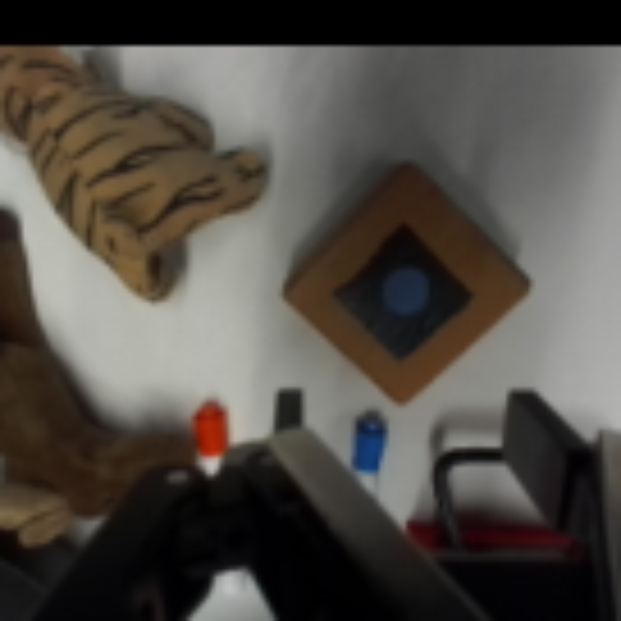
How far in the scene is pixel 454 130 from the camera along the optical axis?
0.29 meters

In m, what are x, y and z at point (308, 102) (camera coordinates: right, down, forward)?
(-0.001, -0.107, 0.290)

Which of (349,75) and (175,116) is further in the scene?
(349,75)

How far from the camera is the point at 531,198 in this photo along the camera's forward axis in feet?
0.97

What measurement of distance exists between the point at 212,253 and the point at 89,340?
0.297 ft

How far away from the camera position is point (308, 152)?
29.5 centimetres

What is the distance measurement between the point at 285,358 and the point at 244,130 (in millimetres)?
126

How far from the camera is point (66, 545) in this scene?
333 millimetres

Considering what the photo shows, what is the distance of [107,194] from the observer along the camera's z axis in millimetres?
225

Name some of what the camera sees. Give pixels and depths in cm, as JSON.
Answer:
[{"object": "block", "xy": [408, 280], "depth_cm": 26.9}]

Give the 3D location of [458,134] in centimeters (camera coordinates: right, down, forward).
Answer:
(7.6, -9.0, 29.1)

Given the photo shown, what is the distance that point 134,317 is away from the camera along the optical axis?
316 mm

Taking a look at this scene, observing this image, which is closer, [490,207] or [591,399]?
[490,207]

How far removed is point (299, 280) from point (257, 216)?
5.3cm

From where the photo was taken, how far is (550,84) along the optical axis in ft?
0.94

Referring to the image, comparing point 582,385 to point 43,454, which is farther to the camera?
point 582,385

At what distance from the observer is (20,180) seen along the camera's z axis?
0.992 feet

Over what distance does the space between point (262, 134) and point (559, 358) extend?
0.672 ft
